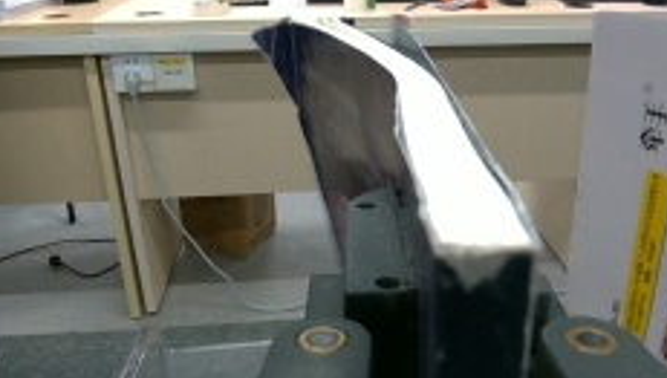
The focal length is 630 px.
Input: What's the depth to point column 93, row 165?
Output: approx. 147 cm
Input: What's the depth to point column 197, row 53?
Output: approx. 137 cm
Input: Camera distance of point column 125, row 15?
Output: approx. 141 cm
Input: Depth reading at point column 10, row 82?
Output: approx. 137 cm
